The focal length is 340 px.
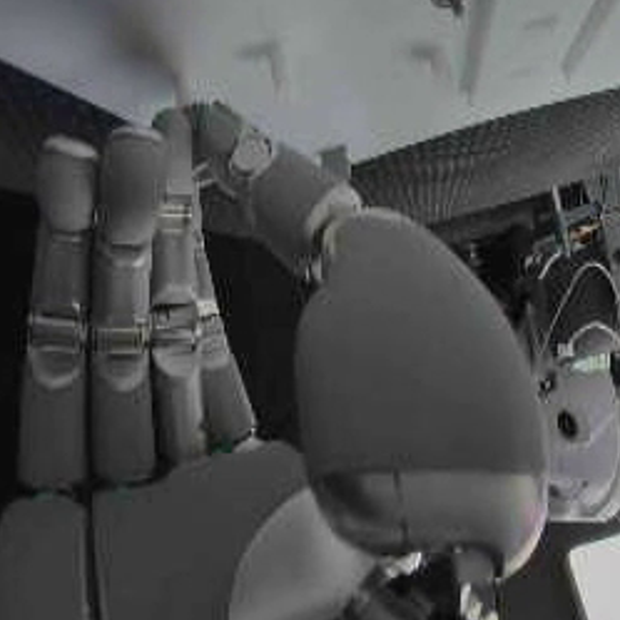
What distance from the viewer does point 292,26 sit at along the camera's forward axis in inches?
4.10

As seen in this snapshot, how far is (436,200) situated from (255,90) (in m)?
0.390

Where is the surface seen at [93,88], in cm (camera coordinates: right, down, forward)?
(-8.6, -7.0, 10.3)

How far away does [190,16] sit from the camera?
0.087m

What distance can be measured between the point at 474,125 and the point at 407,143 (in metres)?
0.055

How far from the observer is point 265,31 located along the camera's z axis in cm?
10.4

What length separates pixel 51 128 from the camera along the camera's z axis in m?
0.119

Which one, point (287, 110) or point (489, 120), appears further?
point (489, 120)

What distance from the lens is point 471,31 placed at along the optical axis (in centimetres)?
11.7

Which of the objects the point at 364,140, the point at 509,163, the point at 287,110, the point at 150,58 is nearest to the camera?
the point at 150,58

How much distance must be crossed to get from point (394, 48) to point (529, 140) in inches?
9.25

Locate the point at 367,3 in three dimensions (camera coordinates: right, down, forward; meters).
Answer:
(0.024, -0.086, 0.099)

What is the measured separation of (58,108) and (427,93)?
192 millimetres

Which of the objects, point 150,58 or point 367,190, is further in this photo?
point 367,190

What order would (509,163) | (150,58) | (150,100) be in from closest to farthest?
1. (150,58)
2. (150,100)
3. (509,163)

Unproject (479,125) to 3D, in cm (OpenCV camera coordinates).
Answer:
(13.5, -10.9, 22.9)

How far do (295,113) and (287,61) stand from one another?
4.2 cm

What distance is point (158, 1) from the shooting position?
0.077 meters

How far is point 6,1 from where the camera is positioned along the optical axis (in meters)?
0.052

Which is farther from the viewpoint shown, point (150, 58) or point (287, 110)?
point (287, 110)

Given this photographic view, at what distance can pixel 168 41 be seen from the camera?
0.094 metres

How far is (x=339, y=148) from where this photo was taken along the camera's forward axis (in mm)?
217

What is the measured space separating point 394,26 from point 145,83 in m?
0.104
